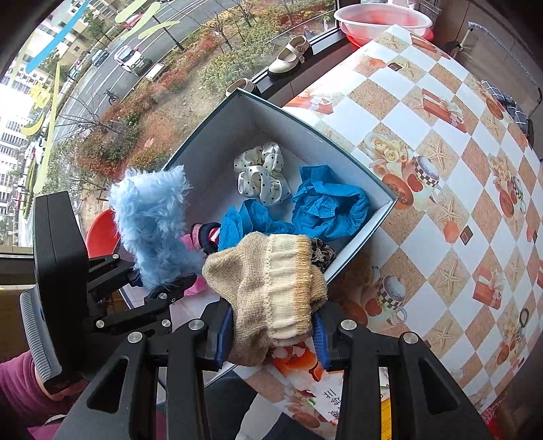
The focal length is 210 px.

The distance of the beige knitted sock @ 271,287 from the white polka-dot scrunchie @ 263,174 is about 6 in.
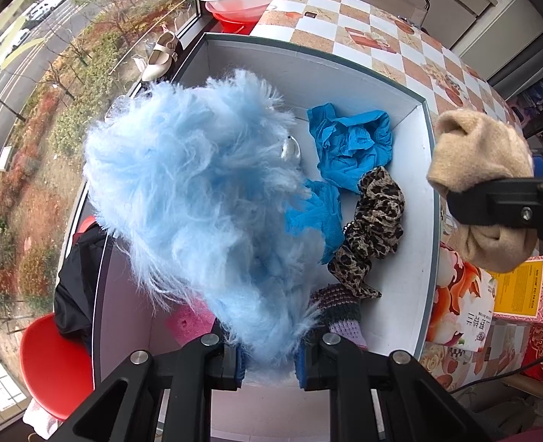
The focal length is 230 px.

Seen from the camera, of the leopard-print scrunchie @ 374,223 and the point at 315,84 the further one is the point at 315,84.
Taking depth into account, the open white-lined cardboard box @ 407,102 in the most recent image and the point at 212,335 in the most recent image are 9 in apart.
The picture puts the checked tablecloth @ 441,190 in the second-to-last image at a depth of 9 in.
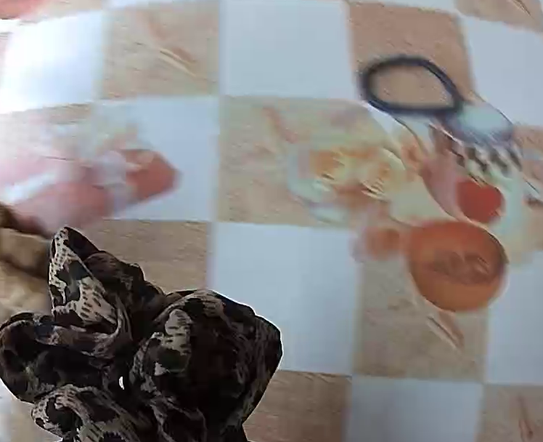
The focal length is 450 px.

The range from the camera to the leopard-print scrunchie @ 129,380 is 3 in.
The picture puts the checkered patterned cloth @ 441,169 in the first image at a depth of 9 in.
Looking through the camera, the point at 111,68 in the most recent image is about 9 in away.
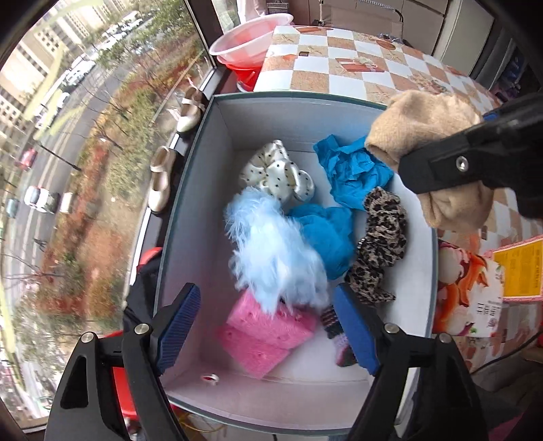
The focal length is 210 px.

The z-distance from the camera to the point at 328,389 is 6 in.
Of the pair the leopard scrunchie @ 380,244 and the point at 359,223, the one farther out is the point at 359,223.
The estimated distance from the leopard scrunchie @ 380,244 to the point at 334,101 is 6 in.
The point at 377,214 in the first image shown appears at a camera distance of 7 in.
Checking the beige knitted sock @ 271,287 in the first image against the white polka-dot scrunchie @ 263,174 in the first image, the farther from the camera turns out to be the white polka-dot scrunchie.
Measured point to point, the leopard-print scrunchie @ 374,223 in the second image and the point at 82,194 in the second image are 30 in apart.
